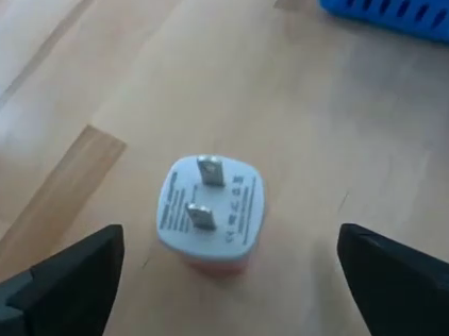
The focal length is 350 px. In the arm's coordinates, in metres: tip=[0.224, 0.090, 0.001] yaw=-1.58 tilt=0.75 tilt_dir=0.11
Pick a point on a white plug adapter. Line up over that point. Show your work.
White plug adapter: at (212, 214)
Spot straight below the gripper: (233, 237)
Error right in the image ~ -0.006 m
Error up in the image ~ 0.003 m
Image right, in the arm's axes = (cos(yaw), sin(yaw)) = (cos(-1.58), sin(-1.58)) = (-0.009, -1.000)
Image up, in the arm's axes = (-sin(yaw), cos(yaw)) = (1.000, -0.009)
Move = error right * image right + error up * image up = -0.006 * (-0.009, -1.000) + 0.003 * (1.000, -0.009) = (0.003, 0.006) m
Goal = tip + move = (0.224, 0.090) + (0.003, 0.006) = (0.227, 0.096) m
Distance to move = sqrt(0.003**2 + 0.006**2) = 0.007 m
Lined up before the move (within 0.02 m)? 0.007 < 0.02, so yes
